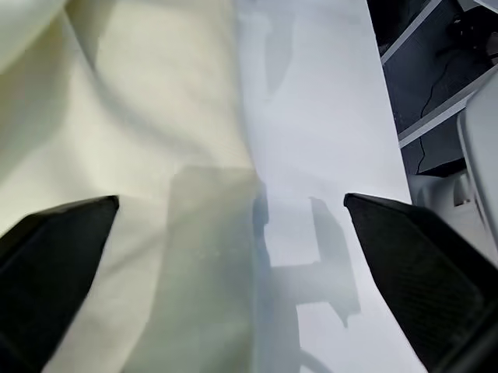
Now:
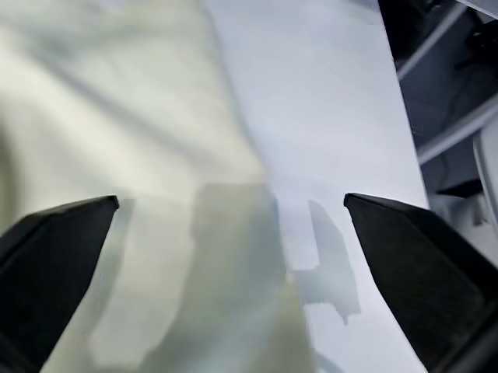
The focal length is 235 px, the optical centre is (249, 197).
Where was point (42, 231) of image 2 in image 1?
on the gripper
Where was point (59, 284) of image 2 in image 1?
on the gripper
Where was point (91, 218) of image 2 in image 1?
on the gripper
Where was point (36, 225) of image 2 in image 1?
on the gripper
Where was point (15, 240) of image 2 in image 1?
on the gripper
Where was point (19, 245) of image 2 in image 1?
on the gripper
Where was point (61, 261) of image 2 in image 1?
on the gripper
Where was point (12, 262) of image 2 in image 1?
on the gripper
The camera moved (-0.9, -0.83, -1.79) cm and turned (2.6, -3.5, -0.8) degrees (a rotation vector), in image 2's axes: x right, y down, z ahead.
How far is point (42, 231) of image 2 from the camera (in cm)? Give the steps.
Match in image 1: it moves with the camera, so can't triangulate
Estimated depth ≈ 6.3 cm
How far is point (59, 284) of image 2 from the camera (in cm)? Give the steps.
Match in image 1: it moves with the camera, so can't triangulate
Estimated depth ≈ 6.9 cm
